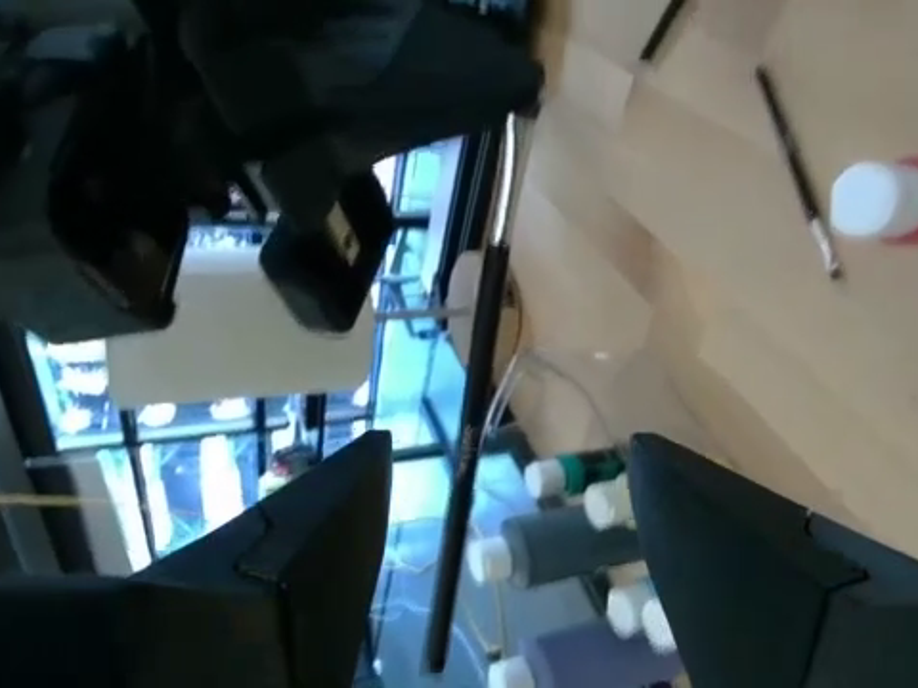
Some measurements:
Is the fingertip distance to the white cap seen at 880,190 shorter than 10 cm? Answer: no
